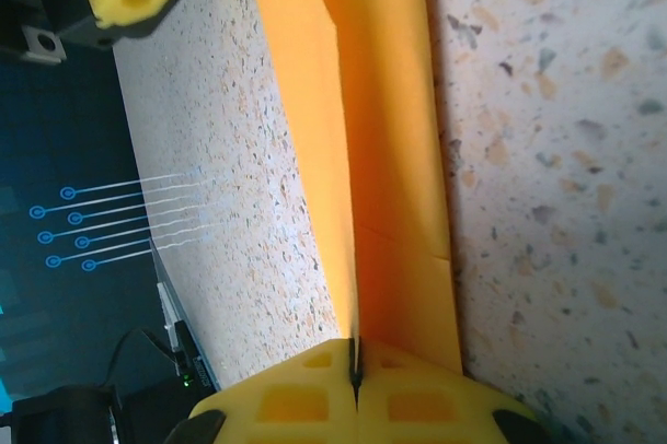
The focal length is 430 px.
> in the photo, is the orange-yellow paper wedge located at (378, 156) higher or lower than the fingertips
higher
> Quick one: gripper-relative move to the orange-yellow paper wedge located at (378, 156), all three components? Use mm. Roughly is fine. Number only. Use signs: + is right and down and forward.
[3, -46, 3]
